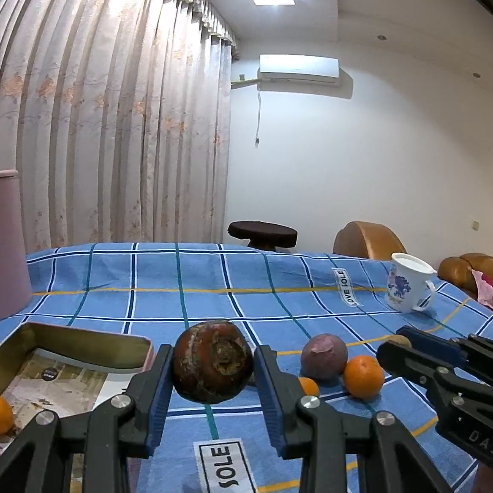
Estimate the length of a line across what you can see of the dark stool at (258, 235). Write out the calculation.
Physical size ≈ 59.0 cm
Endpoints: (228, 231), (296, 240)
Size in the image = sqrt((296 - 228)^2 + (240 - 231)^2) = 69 px
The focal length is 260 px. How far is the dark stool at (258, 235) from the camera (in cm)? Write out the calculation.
Distance = focal length * physical size / size in the image = 260 * 59.0 / 69 = 222.3 cm
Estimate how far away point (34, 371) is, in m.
0.208
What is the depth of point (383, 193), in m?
2.032
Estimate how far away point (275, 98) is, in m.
2.098
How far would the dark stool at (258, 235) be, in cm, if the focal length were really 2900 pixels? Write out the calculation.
Distance = focal length * physical size / size in the image = 2900 * 59.0 / 69 = 2479.7 cm
